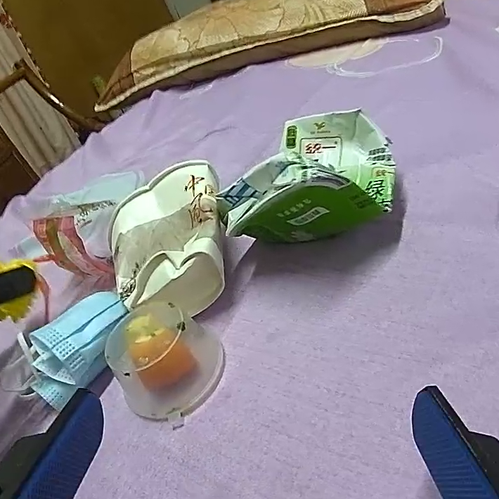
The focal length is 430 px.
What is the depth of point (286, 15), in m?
0.557
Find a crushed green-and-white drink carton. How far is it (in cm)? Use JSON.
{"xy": [329, 179], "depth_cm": 19.4}
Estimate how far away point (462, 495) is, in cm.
7.9
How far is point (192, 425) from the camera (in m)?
0.182
